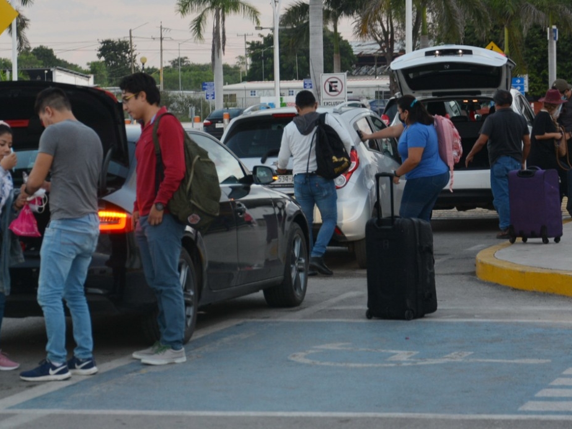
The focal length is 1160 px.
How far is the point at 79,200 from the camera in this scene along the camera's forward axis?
6.85 metres

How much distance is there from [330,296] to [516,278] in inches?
67.4

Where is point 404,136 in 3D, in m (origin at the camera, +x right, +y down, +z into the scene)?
(1.11, -0.73, 10.88)

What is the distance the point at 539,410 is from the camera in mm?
5949

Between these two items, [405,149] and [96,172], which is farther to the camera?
[405,149]

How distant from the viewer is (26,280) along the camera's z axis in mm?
7394

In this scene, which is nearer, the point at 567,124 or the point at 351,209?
the point at 351,209

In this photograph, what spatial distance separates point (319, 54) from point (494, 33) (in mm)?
42375

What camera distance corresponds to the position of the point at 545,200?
40.4ft

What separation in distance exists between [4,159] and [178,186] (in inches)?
41.8

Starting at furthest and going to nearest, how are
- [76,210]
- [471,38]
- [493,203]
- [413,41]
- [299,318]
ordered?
[471,38] > [413,41] > [493,203] > [299,318] > [76,210]

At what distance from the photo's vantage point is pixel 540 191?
1235 cm

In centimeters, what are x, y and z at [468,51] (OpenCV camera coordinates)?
(234, -209, 1496)

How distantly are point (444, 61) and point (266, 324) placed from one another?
6.87 m

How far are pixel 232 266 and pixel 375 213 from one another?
1.40m

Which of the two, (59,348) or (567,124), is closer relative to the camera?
(59,348)

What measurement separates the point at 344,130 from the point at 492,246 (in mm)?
2418

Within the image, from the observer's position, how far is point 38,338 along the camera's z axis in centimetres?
853

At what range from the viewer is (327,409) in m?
6.05

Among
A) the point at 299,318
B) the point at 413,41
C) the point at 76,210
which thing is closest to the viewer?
the point at 76,210

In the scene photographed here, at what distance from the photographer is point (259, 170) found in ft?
30.5

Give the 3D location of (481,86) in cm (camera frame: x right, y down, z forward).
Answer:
(260, -170, 1549)

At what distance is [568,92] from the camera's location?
16057 mm
